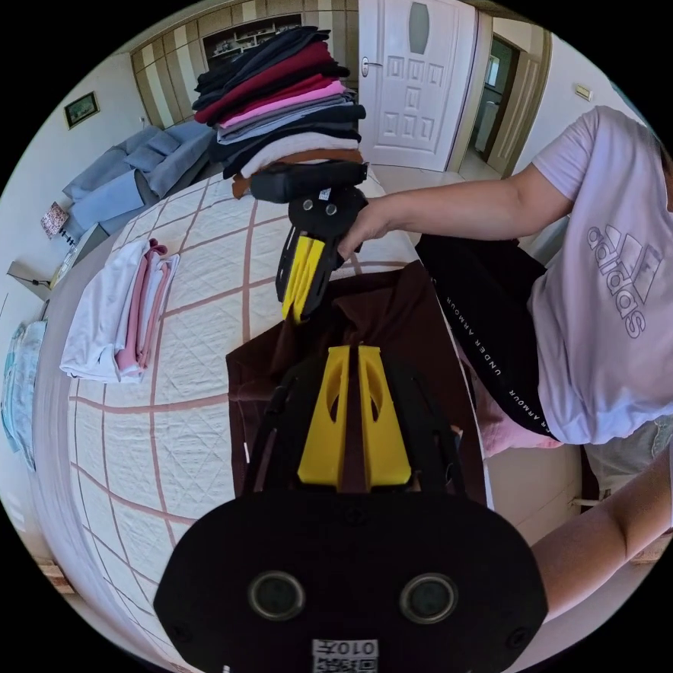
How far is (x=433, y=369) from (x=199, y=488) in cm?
41.9

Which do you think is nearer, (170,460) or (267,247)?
(170,460)

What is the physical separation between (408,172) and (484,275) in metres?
2.250

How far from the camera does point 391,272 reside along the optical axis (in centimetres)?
36.9

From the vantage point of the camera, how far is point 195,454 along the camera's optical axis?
0.888 ft

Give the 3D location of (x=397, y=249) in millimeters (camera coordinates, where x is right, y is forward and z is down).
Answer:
(127, 426, -187)

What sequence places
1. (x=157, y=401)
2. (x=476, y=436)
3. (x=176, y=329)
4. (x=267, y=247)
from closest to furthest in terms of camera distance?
1. (x=476, y=436)
2. (x=157, y=401)
3. (x=176, y=329)
4. (x=267, y=247)

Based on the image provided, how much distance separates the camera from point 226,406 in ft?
0.990

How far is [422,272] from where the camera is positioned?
1.178ft

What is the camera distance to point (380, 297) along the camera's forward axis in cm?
32.9

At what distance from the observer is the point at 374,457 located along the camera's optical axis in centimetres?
6.5

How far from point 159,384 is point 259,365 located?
0.228 m

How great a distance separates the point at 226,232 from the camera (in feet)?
1.579

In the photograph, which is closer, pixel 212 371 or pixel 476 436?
pixel 476 436

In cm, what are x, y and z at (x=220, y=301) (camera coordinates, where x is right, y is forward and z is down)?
(-22.9, 38.7, -7.2)

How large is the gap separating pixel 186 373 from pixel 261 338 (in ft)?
0.542

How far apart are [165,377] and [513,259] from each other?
2.871 ft

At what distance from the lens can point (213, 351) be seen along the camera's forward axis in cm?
34.4

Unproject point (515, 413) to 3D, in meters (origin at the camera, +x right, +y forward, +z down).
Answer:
(0.434, 0.385, 0.179)

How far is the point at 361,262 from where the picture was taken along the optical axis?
1.324ft

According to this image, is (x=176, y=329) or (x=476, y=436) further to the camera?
(x=176, y=329)

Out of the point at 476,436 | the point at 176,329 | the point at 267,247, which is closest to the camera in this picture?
the point at 476,436

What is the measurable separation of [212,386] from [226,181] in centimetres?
75.6
